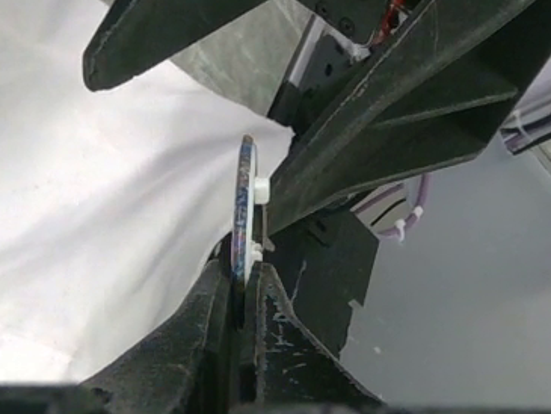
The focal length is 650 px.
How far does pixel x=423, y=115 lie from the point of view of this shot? 16.1cm
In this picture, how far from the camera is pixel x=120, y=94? 37.1cm
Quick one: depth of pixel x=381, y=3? 19.1cm
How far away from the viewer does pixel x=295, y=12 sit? 55.5cm
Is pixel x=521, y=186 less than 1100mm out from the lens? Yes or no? Yes
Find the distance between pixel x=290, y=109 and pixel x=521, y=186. 38.5cm
